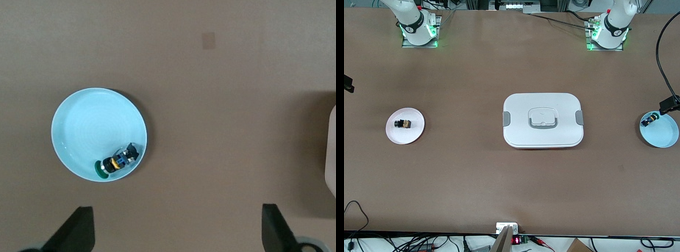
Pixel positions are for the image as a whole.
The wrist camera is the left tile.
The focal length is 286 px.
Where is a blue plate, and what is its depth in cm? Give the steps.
Pixel: (90, 129)
Edge pixels: (51, 134), (147, 134)
Apparent size = 147 - 51 = 96 px
Real size ≈ 18.6 cm
Distance = focal length · real size / apparent size = 286 · 18.6 / 96 = 55.4 cm
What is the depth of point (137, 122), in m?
0.549
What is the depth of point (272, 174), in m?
0.557
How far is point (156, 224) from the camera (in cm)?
58.5
